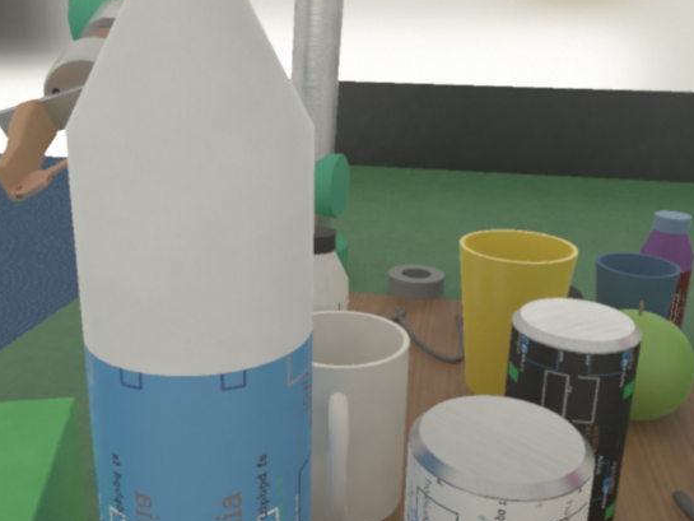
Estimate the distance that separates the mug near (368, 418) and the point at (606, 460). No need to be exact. around 13 centimeters
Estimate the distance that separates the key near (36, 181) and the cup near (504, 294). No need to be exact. around 31 centimeters
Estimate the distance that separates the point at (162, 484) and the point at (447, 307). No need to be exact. around 50 centimeters
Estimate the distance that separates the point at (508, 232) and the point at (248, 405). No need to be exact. around 37 centimeters
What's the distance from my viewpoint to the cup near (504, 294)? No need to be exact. around 52 centimeters
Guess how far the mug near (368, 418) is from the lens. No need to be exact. around 39 centimeters
